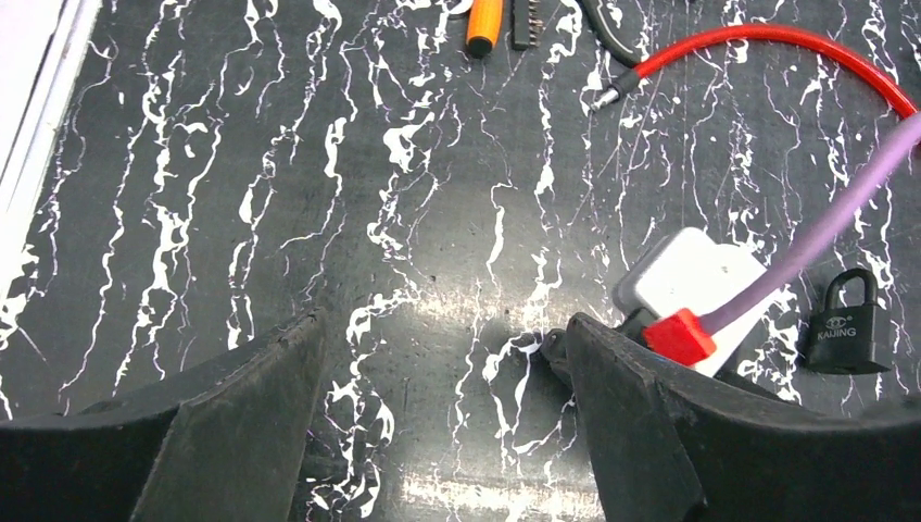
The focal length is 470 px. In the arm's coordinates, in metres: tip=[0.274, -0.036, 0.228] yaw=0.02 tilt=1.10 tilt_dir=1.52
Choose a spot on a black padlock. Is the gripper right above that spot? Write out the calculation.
Black padlock: at (842, 323)
Going straight down, the gripper lands at: (410, 350)
Gap right in the image: about 0.346 m
Gap up in the image: about 0.021 m
Image right, in the arm's axes = (cos(yaw), sin(yaw)) = (cos(0.02), sin(0.02)) = (1.000, 0.020)
Image up, in the arm's axes = (-sin(yaw), cos(yaw)) = (-0.020, 1.000)
Move = gap right * image right + gap up * image up = 0.346 * (1.000, 0.020) + 0.021 * (-0.020, 1.000) = (0.346, 0.028) m
Goal = tip + move = (0.274, -0.036) + (0.346, 0.028) = (0.620, -0.008) m
Distance to move = sqrt(0.346^2 + 0.028^2) = 0.347 m
Lined up (within 0.02 m)? 0.347 >= 0.02, so no
